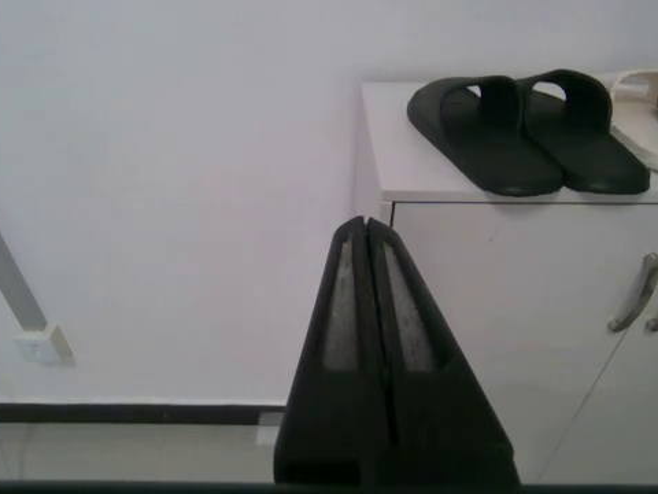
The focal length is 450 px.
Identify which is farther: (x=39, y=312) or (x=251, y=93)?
(x=39, y=312)

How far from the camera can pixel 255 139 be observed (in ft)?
1.680

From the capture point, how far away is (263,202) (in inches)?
21.96

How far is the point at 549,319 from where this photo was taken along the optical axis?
35.6 centimetres

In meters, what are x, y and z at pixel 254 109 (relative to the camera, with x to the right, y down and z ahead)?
(-0.084, -0.152, 0.493)

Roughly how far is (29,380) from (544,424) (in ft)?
2.596

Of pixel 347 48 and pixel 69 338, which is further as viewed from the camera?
pixel 69 338

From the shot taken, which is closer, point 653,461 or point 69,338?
point 653,461

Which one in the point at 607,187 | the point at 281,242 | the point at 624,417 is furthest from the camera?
the point at 281,242

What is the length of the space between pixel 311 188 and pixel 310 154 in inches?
1.74

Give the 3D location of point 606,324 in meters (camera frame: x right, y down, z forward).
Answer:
(0.228, 0.064, 0.364)

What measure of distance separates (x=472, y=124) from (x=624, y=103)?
0.523ft

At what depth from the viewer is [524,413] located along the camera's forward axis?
438 mm

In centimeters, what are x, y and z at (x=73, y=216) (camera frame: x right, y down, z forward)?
(-32.5, -3.9, 56.1)

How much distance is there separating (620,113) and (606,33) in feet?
0.531

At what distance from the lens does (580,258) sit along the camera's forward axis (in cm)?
31.9

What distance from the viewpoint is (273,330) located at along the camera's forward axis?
68.5 cm

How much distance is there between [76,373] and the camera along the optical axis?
739 millimetres

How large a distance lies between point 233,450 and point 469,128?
694 millimetres

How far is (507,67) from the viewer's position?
482mm

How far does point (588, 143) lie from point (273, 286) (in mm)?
431

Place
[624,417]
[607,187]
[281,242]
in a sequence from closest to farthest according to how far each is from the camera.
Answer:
1. [607,187]
2. [624,417]
3. [281,242]

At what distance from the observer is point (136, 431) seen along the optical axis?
799 millimetres
